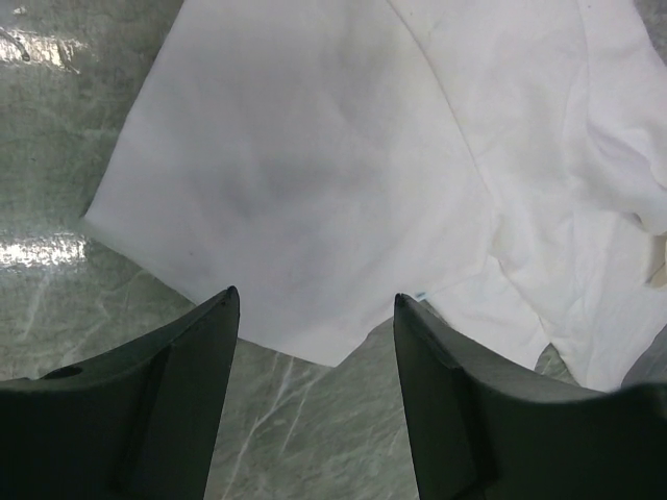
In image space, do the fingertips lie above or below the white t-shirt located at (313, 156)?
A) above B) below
B) below

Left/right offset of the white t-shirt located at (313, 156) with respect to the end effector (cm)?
left: 0.6 cm

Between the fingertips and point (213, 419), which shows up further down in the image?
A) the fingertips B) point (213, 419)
B) point (213, 419)

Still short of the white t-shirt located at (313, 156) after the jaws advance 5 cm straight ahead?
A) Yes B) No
A) Yes

